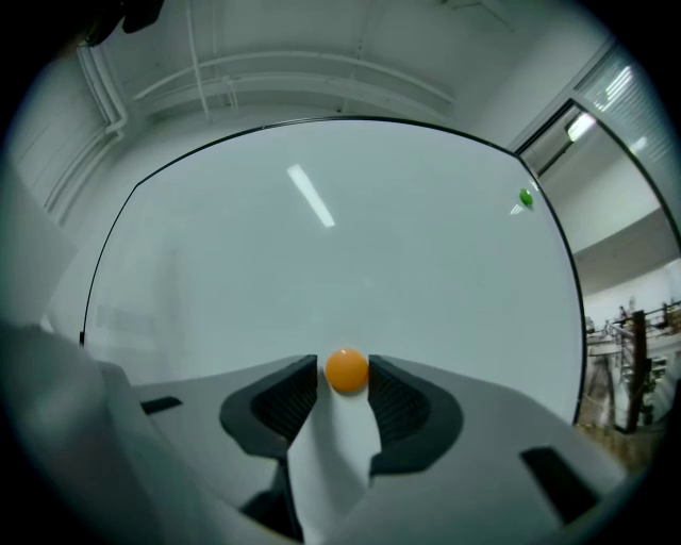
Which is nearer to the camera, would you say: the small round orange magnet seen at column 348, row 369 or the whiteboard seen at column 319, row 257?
small round orange magnet

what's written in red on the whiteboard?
Nothing, there's no red writing on it.

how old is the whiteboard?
Can't tell from a photo.

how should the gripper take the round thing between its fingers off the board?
Close both fingers gently around its sides and pull straight back from the board.

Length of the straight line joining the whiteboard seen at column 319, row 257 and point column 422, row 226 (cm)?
11.0

